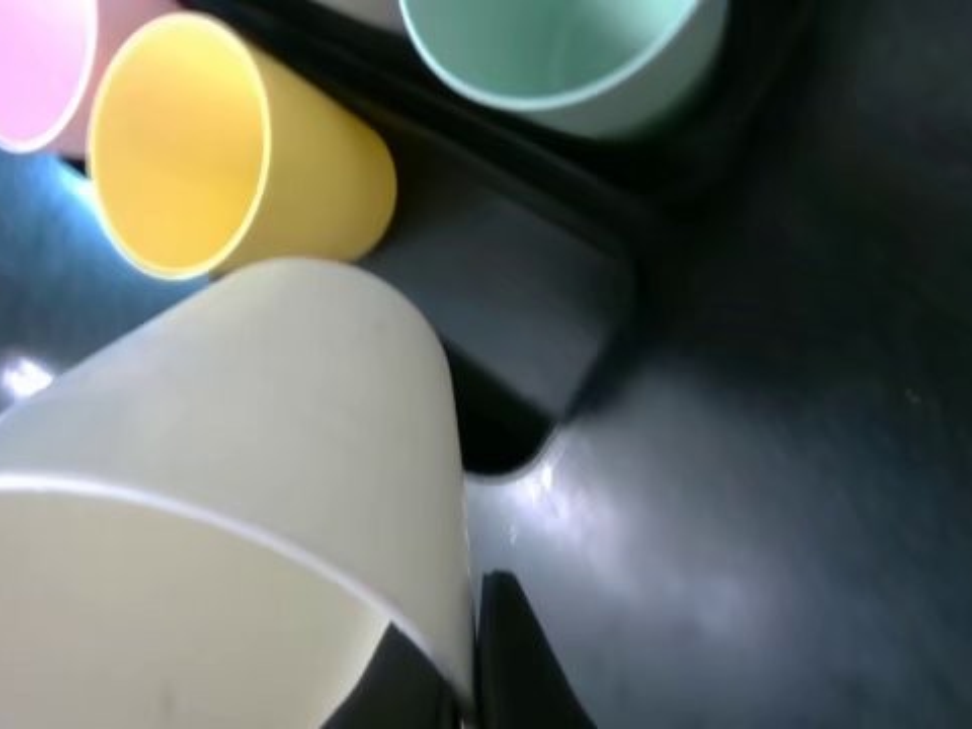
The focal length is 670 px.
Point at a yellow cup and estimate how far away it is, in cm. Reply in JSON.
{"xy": [239, 171], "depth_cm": 22.8}
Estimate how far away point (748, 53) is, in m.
0.201
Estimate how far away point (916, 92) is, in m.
0.183
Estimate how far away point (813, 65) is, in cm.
19.3
